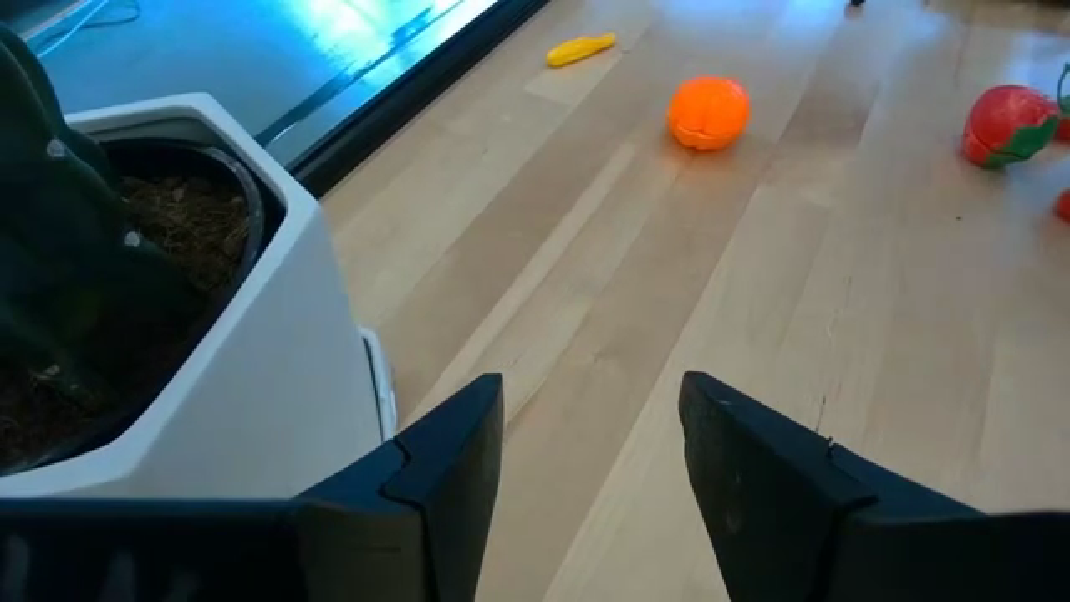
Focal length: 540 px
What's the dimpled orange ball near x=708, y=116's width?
~5.1 cm
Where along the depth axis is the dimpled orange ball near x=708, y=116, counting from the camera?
~34.7 cm
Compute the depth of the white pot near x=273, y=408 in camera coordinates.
~14.6 cm
